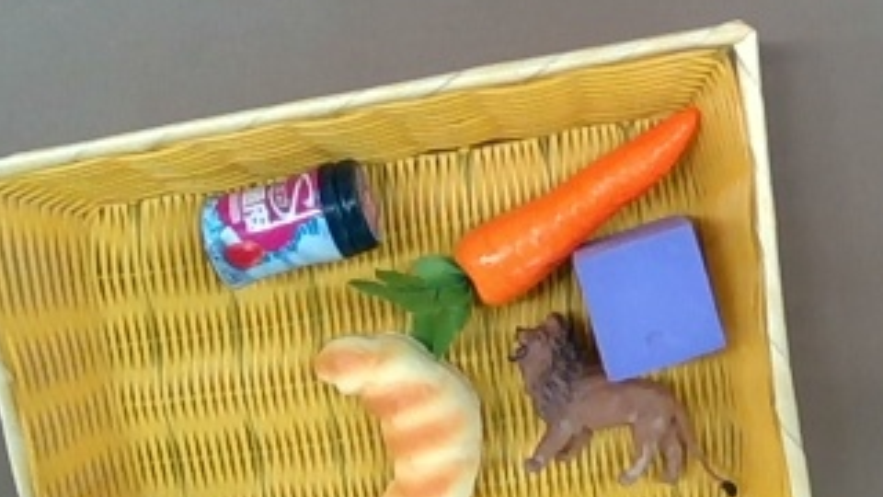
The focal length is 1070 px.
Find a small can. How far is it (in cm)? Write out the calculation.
Pixel: (288, 222)
Edges: (206, 247), (371, 202)
Apparent span = √((371 - 206)² + (247 - 202)²) = 171 px
Actual span ≈ 8.3 cm
Depth = focal length · actual span / apparent span = 1070 · 8.3 / 171 = 51.9 cm
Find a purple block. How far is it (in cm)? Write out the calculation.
Pixel: (652, 296)
Edges: (629, 231), (670, 368)
Apparent span = √((670 - 629)² + (368 - 231)²) = 143 px
Actual span ≈ 6.8 cm
Depth = focal length · actual span / apparent span = 1070 · 6.8 / 143 = 50.9 cm
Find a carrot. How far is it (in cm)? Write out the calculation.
Pixel: (572, 211)
Edges: (469, 278), (688, 151)
Apparent span = √((688 - 469)² + (278 - 151)²) = 253 px
Actual span ≈ 12.6 cm
Depth = focal length · actual span / apparent span = 1070 · 12.6 / 253 = 53.3 cm
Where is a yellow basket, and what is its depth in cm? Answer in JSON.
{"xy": [128, 434], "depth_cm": 57.9}
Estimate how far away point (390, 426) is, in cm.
54.1
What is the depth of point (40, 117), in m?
0.56
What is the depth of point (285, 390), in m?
0.57
